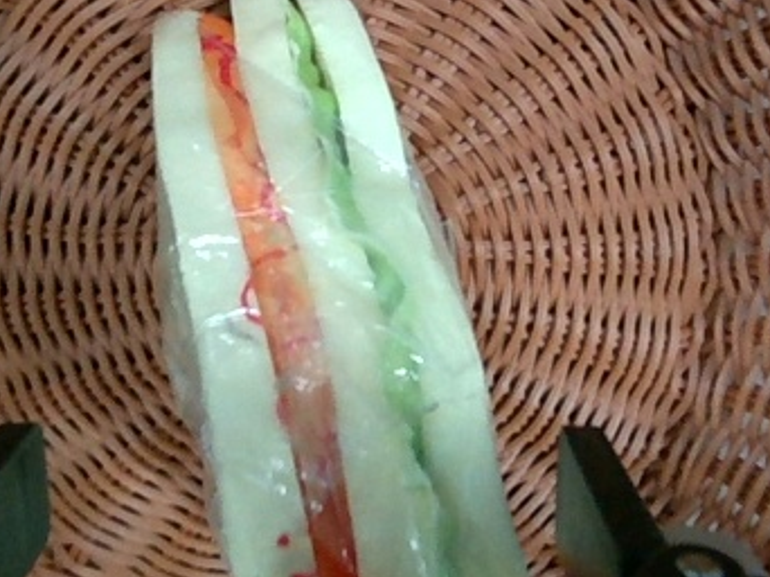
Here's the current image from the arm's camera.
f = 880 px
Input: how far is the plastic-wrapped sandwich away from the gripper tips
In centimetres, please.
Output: 2.3 cm
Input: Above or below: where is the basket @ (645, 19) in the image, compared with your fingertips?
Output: above
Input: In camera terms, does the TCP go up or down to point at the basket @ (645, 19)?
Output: up
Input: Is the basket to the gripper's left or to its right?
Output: right
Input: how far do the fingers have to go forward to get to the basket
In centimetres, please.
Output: 7.6 cm
